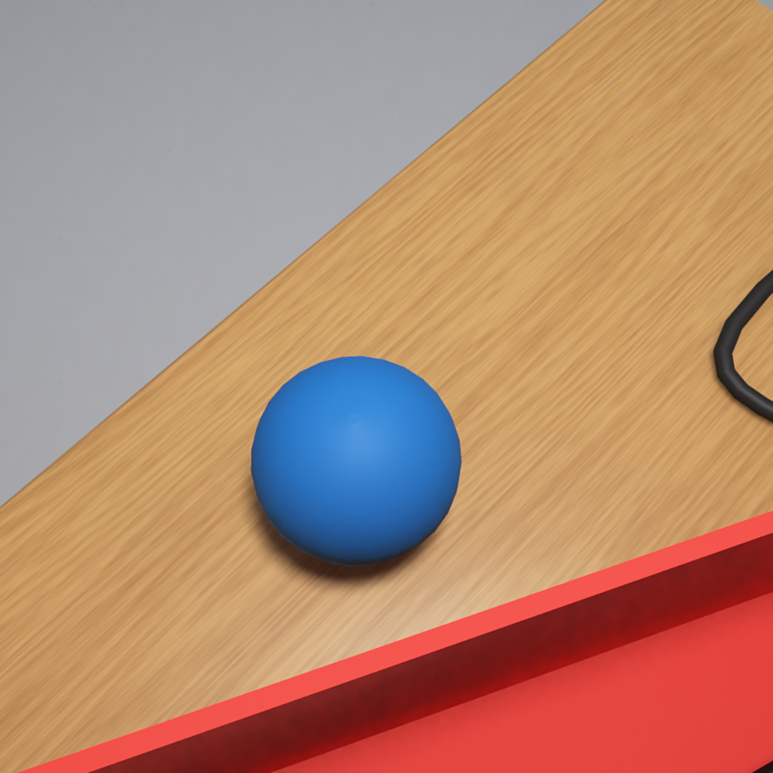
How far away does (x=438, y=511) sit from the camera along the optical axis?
301 mm

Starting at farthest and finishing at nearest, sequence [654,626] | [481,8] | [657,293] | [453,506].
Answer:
1. [481,8]
2. [657,293]
3. [453,506]
4. [654,626]

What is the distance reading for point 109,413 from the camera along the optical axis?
1171 mm

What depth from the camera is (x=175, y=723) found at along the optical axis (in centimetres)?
19.9

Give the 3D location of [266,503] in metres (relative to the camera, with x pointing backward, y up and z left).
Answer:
(-0.301, -0.036, 0.036)

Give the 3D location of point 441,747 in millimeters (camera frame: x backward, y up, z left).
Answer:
(-308, -112, -17)

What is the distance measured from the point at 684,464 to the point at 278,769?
0.172 metres

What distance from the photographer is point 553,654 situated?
0.917 feet

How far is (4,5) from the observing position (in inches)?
56.95

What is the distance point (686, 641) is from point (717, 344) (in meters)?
0.111

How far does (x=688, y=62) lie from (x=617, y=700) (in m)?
0.274

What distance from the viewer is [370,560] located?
0.301 metres

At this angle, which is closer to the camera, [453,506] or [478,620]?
[478,620]

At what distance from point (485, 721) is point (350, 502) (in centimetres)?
8.8

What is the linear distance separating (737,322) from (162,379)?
0.214 metres

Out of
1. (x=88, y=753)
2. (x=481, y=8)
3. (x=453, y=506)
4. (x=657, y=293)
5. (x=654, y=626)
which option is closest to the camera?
(x=88, y=753)

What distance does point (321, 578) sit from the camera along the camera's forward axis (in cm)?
33.4

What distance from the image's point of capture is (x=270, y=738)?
0.783 feet

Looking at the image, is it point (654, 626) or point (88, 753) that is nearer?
point (88, 753)

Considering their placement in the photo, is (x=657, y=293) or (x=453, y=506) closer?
(x=453, y=506)

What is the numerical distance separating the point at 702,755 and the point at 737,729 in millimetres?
14

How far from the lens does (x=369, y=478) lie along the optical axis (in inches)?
11.16

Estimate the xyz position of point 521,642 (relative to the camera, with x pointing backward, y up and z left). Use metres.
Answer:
(-0.238, -0.061, -0.032)
